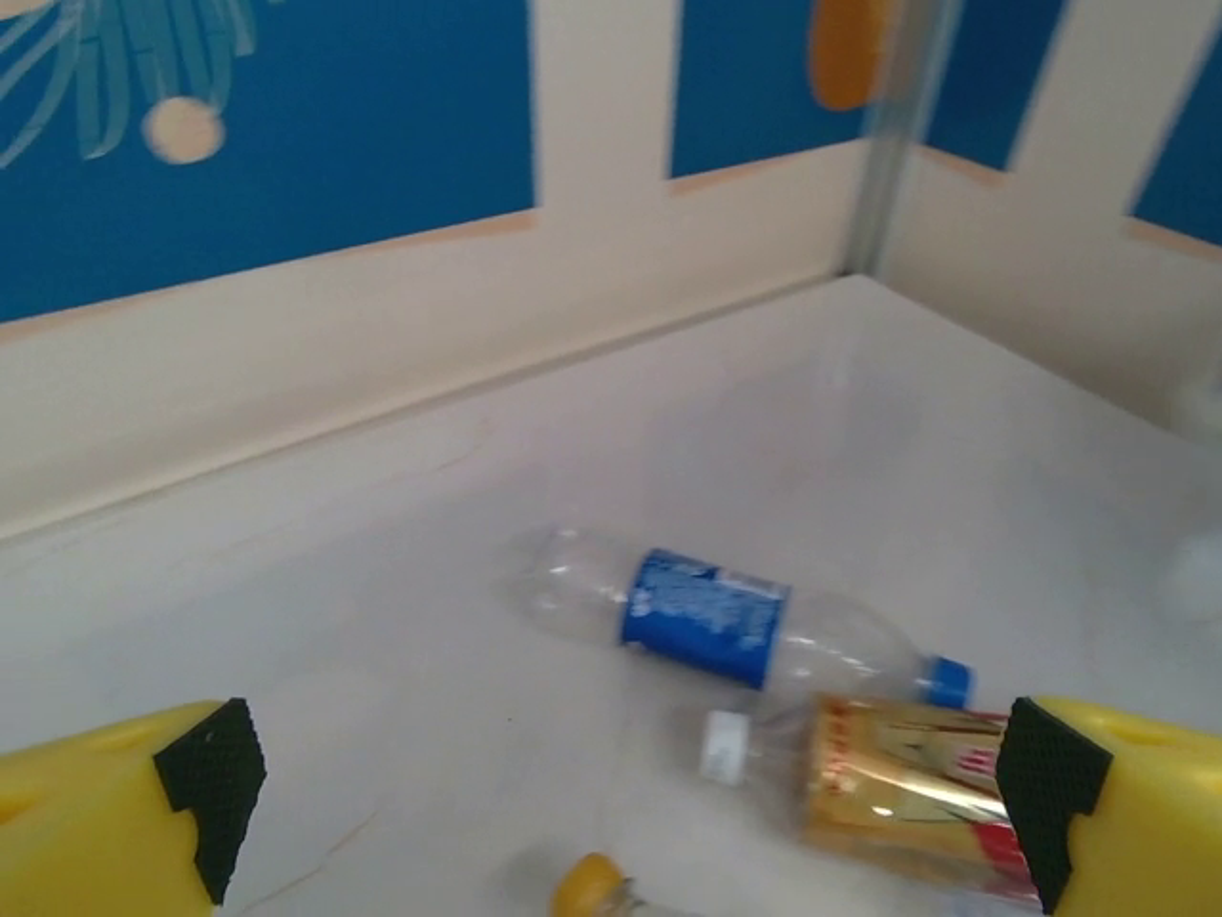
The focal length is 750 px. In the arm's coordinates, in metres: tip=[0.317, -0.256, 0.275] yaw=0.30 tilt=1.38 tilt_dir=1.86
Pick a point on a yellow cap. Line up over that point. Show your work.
Yellow cap: pixel (592, 883)
Where the gripper would land: below the image
Gap right in the image ≈ -0.003 m
Gap up in the image ≈ 0.073 m
Image right, in the arm's axes = (cos(yaw), sin(yaw)) = (cos(0.30), sin(0.30)) = (0.955, 0.296)
Image up, in the arm's axes = (-sin(yaw), cos(yaw)) = (-0.296, 0.955)
Move = gap right × image right + gap up × image up = -0.003 × (0.955, 0.296) + 0.073 × (-0.296, 0.955) = (-0.024, 0.069) m
New position = tip + move = (0.317, -0.256) + (-0.024, 0.069) = (0.293, -0.187) m
Length of the move = √((-0.024)² + 0.069²) = 0.073 m
Already lined up (within 0.02 m)? 0.073 ≥ 0.02, so no
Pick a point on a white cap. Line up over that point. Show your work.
White cap: pixel (728, 730)
Where the gripper would land: below the image
Gap right in the image ≈ 0.056 m
Gap up in the image ≈ 0.138 m
Image right, in the arm's axes = (cos(yaw), sin(yaw)) = (cos(0.30), sin(0.30)) = (0.955, 0.296)
Image up, in the arm's axes = (-sin(yaw), cos(yaw)) = (-0.296, 0.955)
Move = gap right × image right + gap up × image up = 0.056 × (0.955, 0.296) + 0.138 × (-0.296, 0.955) = (0.013, 0.148) m
New position = tip + move = (0.317, -0.256) + (0.013, 0.148) = (0.330, -0.108) m
Length of the move = √(0.013² + 0.148²) = 0.149 m
Already lined up (within 0.02 m)? 0.149 ≥ 0.02, so no
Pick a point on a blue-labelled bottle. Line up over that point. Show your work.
Blue-labelled bottle: pixel (787, 640)
Where the gripper would land: below the image
Gap right in the image ≈ 0.090 m
Gap up in the image ≈ 0.185 m
Image right, in the arm's axes = (cos(yaw), sin(yaw)) = (cos(0.30), sin(0.30)) = (0.955, 0.296)
Image up, in the arm's axes = (-sin(yaw), cos(yaw)) = (-0.296, 0.955)
Move = gap right × image right + gap up × image up = 0.090 × (0.955, 0.296) + 0.185 × (-0.296, 0.955) = (0.031, 0.203) m
New position = tip + move = (0.317, -0.256) + (0.031, 0.203) = (0.348, -0.053) m
Length of the move = √(0.031² + 0.203²) = 0.205 m
Already lined up (within 0.02 m)? 0.205 ≥ 0.02, so no
